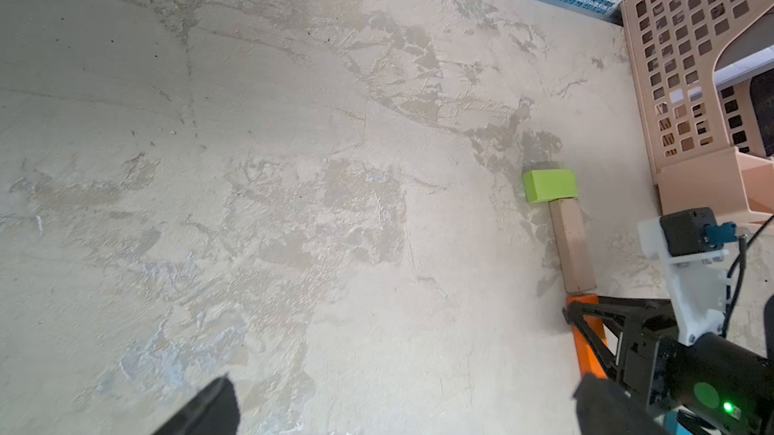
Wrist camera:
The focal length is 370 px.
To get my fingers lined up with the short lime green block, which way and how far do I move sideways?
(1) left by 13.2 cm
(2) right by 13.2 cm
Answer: 2
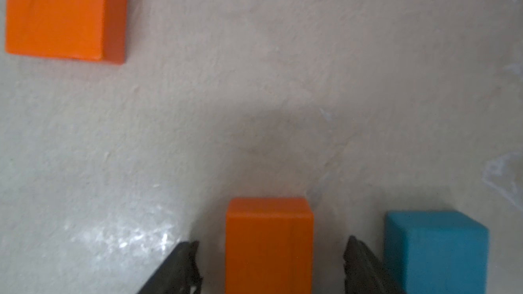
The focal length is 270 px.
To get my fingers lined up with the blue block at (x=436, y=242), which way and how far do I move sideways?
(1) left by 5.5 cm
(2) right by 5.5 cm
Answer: 2
